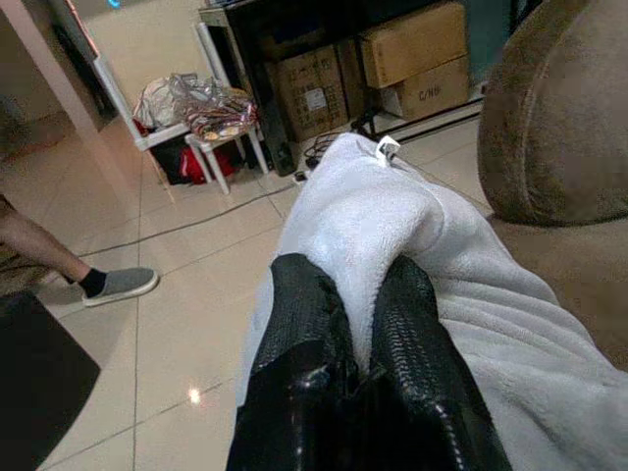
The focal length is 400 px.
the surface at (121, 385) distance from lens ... 104 centimeters.
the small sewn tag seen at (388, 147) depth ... 16 centimeters.
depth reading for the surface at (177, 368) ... 103 centimeters.
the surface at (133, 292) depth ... 131 centimeters.
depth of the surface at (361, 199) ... 9 centimeters.
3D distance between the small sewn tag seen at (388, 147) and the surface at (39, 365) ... 108 centimeters.
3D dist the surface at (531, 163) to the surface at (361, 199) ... 50 centimeters.
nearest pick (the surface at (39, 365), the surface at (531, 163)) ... The surface at (531, 163).
